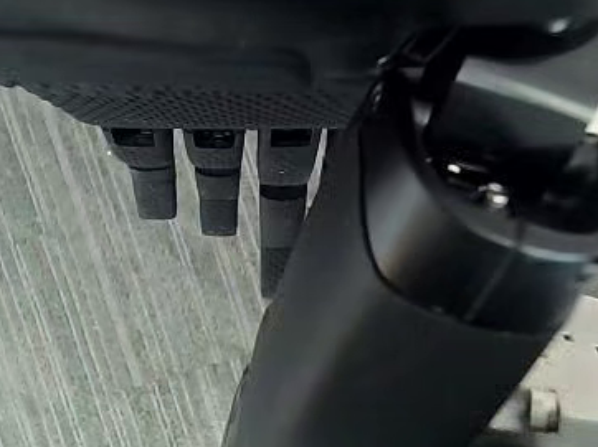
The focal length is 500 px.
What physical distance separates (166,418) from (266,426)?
621mm

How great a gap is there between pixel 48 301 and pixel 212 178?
56.0 cm

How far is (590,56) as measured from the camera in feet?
0.198

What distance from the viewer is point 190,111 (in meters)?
0.084

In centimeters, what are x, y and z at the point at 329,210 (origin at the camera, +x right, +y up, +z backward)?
(0.4, 0.2, -6.9)

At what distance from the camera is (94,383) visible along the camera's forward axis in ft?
2.066

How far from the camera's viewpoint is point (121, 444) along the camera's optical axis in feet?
2.089

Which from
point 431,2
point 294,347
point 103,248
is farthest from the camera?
point 103,248

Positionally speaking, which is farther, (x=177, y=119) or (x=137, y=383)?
(x=137, y=383)

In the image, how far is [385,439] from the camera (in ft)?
0.242

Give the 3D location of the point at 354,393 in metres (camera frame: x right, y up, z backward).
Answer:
(0.008, -0.024, -0.071)

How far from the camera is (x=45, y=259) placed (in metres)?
0.616

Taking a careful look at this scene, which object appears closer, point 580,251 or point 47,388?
point 580,251

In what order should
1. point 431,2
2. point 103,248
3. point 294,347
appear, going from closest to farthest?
point 431,2 < point 294,347 < point 103,248

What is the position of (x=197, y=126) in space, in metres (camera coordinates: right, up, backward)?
(-0.019, 0.018, -0.091)

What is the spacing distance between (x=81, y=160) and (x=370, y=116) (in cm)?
62.3

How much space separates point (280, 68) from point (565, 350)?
0.082m

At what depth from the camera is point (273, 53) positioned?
6.1 cm

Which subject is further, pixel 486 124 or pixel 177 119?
pixel 177 119

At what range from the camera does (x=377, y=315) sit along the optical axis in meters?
0.065

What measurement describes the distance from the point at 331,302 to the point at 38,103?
2.147 feet

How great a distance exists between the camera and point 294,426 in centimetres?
7.8
